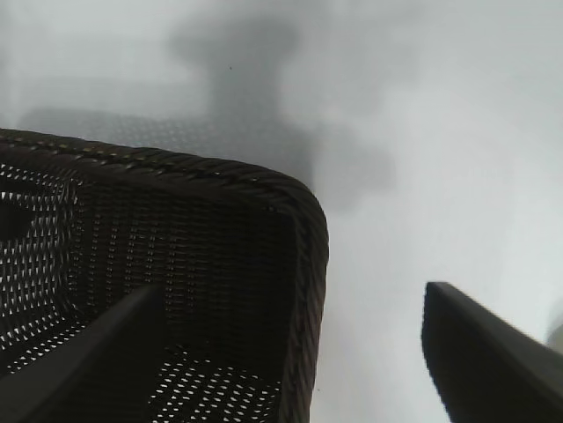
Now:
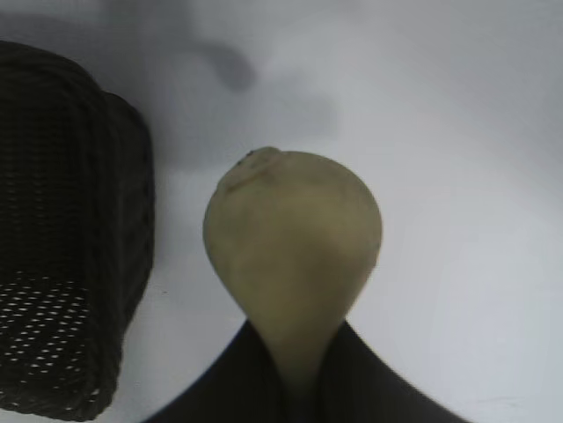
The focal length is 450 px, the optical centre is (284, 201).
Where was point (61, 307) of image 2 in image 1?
[226, 394]
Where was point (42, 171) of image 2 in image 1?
[219, 261]
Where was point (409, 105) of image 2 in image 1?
out of view
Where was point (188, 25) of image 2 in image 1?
[363, 137]
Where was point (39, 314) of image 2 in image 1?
[207, 399]
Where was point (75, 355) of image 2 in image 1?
out of view
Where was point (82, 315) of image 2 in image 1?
[246, 405]
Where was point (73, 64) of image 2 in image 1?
[296, 182]
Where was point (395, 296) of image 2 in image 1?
out of view
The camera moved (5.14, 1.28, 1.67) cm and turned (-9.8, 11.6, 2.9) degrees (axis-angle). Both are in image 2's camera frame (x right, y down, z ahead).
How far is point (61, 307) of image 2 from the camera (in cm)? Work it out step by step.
In image 1: (226, 394)
Lens distortion: small
Corrected for the turn = (226, 394) rotated by (9.8, -11.6, -2.9) degrees = (144, 319)
Disparity in x = 144 − 61 = 83 px
Pixels from centre = 144 − 284 = -140 px
Depth = (focal length × move right − pixels from centre × move ahead) ÷ disparity = (450 × 5.14 − (-140) × 1.67) ÷ 83 = (2313 − (-233.8)) ÷ 83 = 2546.8 ÷ 83 = 30.7 cm
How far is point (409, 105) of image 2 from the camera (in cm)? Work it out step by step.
In image 1: out of view, so can't triangulate
Depth by eye ≈ 29.0 cm
